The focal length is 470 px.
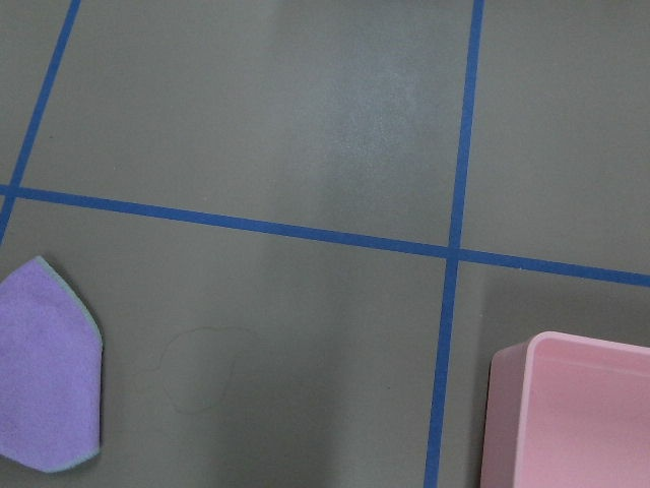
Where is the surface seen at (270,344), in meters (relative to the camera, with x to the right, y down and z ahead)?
(-0.046, 0.084, 0.390)

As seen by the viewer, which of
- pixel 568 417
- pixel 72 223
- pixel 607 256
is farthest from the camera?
pixel 72 223

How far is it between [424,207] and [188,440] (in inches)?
10.79

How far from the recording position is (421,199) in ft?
1.352

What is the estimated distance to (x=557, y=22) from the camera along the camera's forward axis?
44.6 centimetres

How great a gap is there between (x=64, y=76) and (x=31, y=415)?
0.310m

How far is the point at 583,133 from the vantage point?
420 mm

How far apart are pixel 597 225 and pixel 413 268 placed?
0.162 metres

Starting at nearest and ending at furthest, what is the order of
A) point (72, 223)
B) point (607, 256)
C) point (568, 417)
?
point (568, 417), point (607, 256), point (72, 223)

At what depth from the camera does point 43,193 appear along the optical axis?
42.8cm

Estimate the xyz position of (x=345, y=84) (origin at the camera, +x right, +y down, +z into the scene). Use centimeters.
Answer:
(1.8, -14.7, 44.0)

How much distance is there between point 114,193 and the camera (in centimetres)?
42.5

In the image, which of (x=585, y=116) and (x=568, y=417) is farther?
(x=585, y=116)

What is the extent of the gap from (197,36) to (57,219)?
21.7 centimetres

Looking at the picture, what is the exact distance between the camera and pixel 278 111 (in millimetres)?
437

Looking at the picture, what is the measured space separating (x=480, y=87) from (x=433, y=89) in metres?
0.044

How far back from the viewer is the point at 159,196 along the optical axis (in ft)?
1.387

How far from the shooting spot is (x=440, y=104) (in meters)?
0.432

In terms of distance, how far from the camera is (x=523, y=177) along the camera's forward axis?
41.3cm

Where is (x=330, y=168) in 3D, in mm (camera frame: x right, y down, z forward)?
(4, -67, 422)

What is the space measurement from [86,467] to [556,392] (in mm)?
377

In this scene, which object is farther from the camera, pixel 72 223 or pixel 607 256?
pixel 72 223

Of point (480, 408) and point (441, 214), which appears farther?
point (441, 214)
